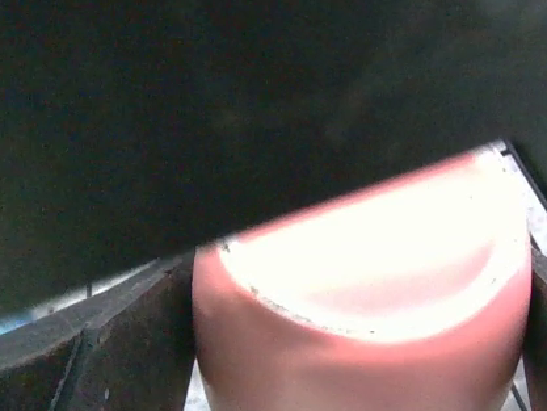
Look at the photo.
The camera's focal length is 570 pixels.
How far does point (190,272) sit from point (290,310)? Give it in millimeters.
42 millimetres

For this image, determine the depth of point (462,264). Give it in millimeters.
101 millimetres

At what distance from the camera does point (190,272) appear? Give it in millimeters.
134 millimetres

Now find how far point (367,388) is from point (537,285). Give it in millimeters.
42 millimetres

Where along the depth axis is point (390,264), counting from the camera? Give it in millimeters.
102 millimetres

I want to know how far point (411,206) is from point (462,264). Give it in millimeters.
15 millimetres

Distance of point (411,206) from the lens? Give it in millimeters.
109 millimetres

